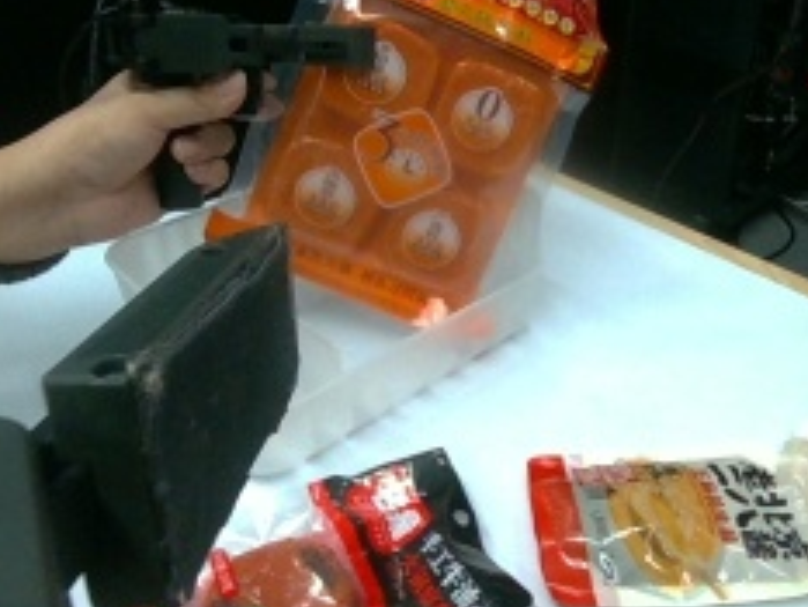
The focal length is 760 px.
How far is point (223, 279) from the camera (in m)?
0.081
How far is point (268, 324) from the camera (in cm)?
8.9
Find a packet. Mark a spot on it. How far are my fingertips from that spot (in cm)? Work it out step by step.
Where the fingertips would meet: at (567, 278), depth ≈ 11.2 cm
Packet: at (733, 528), depth ≈ 35.0 cm
Ahead = object depth − fingertip depth = 35.0 − 11.2 = 23.8 cm
Right of the fingertips ≈ 9.6 cm
Down from the fingertips ≈ 13.1 cm
Straight-line distance = √(ahead² + right² + down²) = √(23.8² + 9.6² + 13.1²) = 28.8 cm
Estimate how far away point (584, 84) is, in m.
0.472
